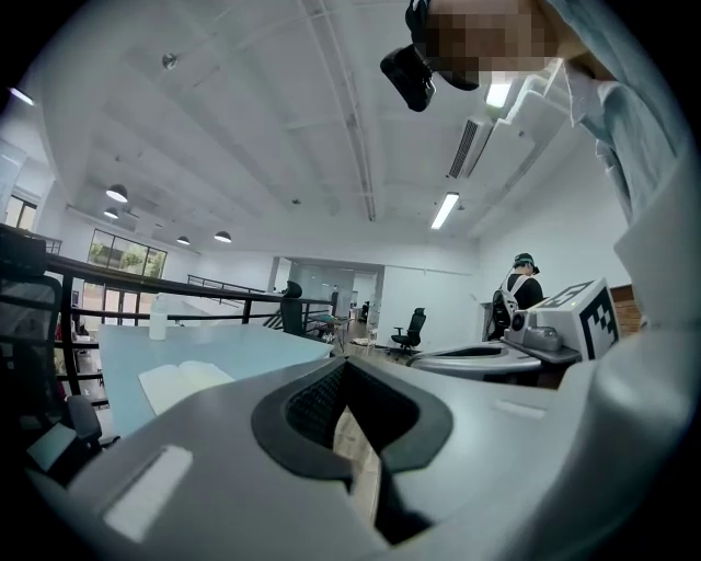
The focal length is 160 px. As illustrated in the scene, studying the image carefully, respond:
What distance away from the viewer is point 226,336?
0.85 m

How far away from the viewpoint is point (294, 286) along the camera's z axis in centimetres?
171.6

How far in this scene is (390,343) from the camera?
3856 millimetres

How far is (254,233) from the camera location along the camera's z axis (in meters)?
5.04

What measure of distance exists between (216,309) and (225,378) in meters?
5.76

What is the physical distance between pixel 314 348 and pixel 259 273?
4612mm

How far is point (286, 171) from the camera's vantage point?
3.13 m

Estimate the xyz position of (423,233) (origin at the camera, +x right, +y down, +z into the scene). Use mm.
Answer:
(2070, -1176, 4179)

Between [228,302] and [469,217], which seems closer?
[469,217]

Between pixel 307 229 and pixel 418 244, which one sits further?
pixel 307 229

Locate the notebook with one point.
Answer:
[184, 380]

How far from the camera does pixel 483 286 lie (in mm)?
3438

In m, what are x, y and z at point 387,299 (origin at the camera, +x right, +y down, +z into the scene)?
(1.019, 0.570, 4.099)

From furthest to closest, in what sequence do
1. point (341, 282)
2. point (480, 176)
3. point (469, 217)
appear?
point (341, 282), point (469, 217), point (480, 176)

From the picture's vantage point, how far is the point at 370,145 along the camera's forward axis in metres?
2.12

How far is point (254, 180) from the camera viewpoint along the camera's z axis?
3.38 meters

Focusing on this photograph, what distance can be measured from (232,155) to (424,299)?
546.3 cm

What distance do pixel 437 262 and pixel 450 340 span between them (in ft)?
6.64
